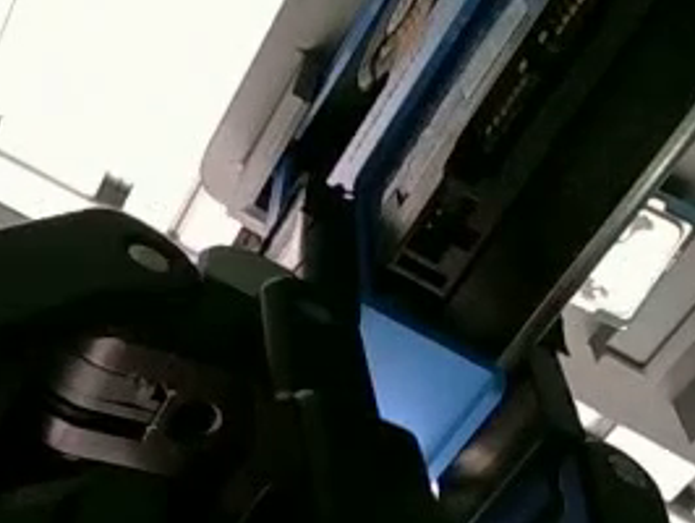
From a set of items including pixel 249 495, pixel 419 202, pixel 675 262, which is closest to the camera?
pixel 249 495

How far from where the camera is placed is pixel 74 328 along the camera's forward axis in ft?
0.32

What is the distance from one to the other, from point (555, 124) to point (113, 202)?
179mm

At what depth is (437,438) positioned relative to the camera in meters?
0.14

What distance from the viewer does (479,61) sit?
0.14 meters

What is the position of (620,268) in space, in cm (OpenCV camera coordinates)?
(7.0, 0.2, 27.0)

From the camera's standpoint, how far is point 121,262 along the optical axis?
10.8cm

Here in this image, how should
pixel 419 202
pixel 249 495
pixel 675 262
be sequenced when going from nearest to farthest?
pixel 249 495 < pixel 419 202 < pixel 675 262

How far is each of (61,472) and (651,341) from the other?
0.21 meters

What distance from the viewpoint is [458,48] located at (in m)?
0.15

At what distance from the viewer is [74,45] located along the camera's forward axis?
27.0cm

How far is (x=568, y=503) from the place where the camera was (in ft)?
0.38

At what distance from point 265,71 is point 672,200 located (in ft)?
0.35

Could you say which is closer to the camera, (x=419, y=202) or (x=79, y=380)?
(x=79, y=380)

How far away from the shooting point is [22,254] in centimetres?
10.2

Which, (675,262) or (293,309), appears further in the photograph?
(675,262)

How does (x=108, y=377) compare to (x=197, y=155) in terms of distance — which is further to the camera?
(x=197, y=155)

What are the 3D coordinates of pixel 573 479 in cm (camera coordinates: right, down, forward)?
(2.6, 2.5, 11.9)

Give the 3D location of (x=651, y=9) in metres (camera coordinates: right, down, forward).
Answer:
(0.036, -0.030, 0.130)

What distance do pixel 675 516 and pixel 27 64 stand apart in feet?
0.77

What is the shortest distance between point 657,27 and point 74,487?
87 mm

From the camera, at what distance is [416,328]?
0.437 ft

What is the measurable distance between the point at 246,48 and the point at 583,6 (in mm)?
150
